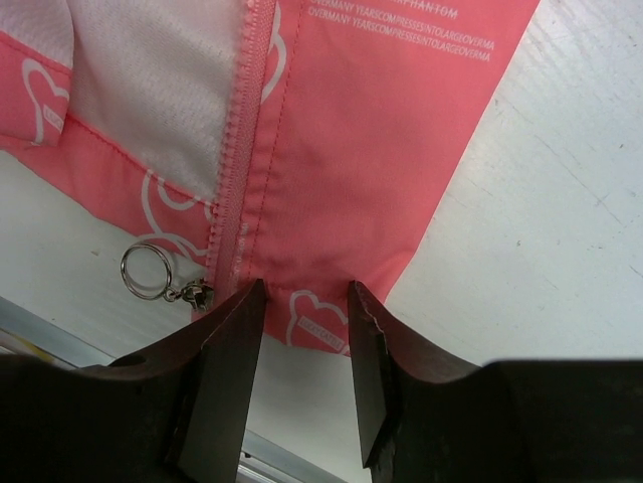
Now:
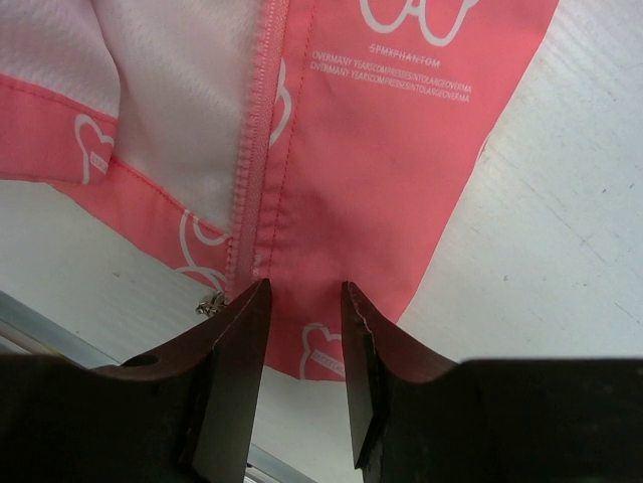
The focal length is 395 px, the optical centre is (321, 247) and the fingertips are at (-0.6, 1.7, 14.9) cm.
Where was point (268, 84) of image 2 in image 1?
[261, 30]
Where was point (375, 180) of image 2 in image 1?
[375, 143]
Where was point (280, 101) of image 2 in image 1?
[274, 50]
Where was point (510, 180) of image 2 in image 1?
[525, 136]
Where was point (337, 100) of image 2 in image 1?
[336, 51]
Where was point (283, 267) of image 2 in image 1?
[271, 236]
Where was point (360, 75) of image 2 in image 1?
[362, 24]
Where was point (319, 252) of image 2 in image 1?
[313, 218]
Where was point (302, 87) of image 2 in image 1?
[299, 35]
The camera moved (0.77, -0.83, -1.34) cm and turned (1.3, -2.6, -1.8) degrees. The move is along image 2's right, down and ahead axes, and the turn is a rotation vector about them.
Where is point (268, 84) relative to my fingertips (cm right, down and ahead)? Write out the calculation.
Match in image 1: (261, 30)
Lens distortion: small
With the camera's turn undone = (261, 30) rotated by (-1.3, 2.6, 1.8) degrees = (286, 41)
Shift in y = 41 - 84 = -43 px
Pixels from centre = 41 - 247 = -206 px
Depth = (focal length · move down - pixels from centre · move ahead) / shift = (395 · (-0.83) - (-206) · (-1.34)) / (-43) = (-327.85 - 276.04) / (-43) = -603.89 / (-43) = 14.0 cm
Right of the camera = (x - centre x) · depth / focal length = (268 - 321) · 14.0 / 395 = -1.9 cm
Down from the camera = (y - centre y) · depth / focal length = (84 - 247) · 14.0 / 395 = -5.8 cm
Offset = (right, down, depth) - fingertips = (-1.9, -5.8, 14.0) - (-0.6, 1.7, 14.9) = (-1.3, -7.5, -0.9) cm
Between the fingers? no
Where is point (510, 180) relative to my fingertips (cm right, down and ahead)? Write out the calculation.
Match in image 1: (525, 136)
Lens distortion: small
With the camera's turn undone = (525, 136) rotated by (-1.3, 2.6, 1.8) degrees = (550, 150)
Shift in x = 550 - 510 = 40 px
Pixels from centre = 550 - 321 = 229 px
Depth = (focal length · move right - pixels from centre · move ahead) / shift = (395 · 0.77 - 229 · (-1.34)) / 40 = (304.15 - (-306.86)) / 40 = 611.01 / 40 = 15.3 cm
Right of the camera = (x - centre x) · depth / focal length = (510 - 321) · 15.3 / 395 = 7.3 cm
Down from the camera = (y - centre y) · depth / focal length = (180 - 247) · 15.3 / 395 = -2.6 cm
Offset = (right, down, depth) - fingertips = (7.3, -2.6, 15.3) - (-0.6, 1.7, 14.9) = (7.9, -4.3, 0.4) cm
Between the fingers? no
